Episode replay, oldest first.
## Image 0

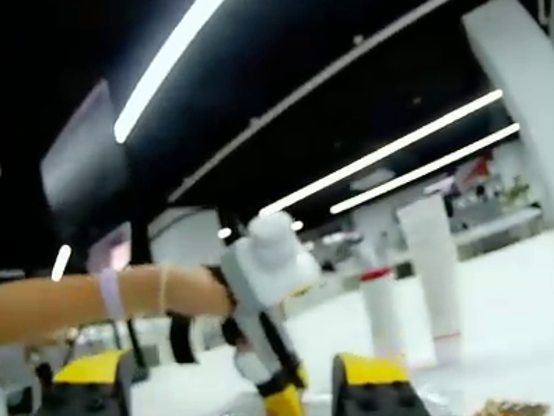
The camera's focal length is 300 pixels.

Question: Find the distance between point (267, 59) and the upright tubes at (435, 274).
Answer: Approx. 9.2 feet.

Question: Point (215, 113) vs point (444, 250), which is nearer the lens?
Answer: Point (444, 250).

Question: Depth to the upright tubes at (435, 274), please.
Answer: Approx. 0.9 feet.

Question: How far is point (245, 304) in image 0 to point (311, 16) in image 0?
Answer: Approx. 8.7 feet.

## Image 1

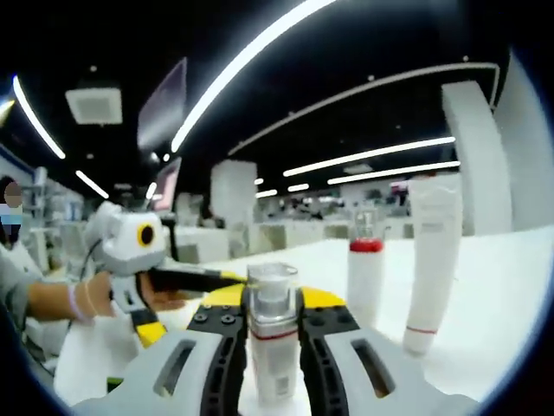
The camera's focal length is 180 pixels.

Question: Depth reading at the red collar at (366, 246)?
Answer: Approx. 0.5 feet.

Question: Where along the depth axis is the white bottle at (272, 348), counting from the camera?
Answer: Approx. 0.3 feet.

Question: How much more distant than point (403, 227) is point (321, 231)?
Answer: Approx. 3.4 feet.

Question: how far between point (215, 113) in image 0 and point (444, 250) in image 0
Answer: Approx. 10.8 feet.

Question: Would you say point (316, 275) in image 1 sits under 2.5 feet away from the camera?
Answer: Yep.

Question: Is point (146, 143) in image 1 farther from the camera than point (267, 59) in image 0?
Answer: Nope.

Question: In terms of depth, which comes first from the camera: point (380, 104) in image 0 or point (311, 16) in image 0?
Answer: Point (311, 16) in image 0.

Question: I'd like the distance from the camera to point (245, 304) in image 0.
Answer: Approx. 0.8 feet.

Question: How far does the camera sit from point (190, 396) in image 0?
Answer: Approx. 1.2 feet.

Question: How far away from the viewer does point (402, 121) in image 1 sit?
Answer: Approx. 8.8 feet.

